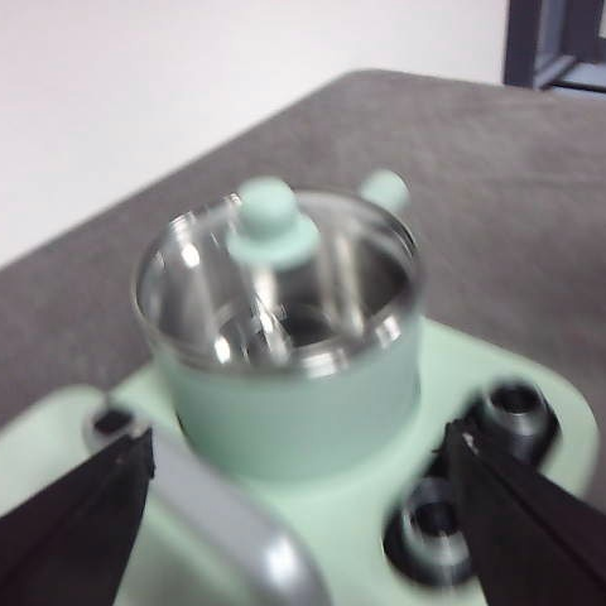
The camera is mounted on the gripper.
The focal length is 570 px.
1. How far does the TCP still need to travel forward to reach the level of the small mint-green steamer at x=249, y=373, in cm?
13 cm ahead.
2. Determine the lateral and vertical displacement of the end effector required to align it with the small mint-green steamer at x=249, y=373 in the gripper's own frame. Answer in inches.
Shift 1 in left and 2 in down.
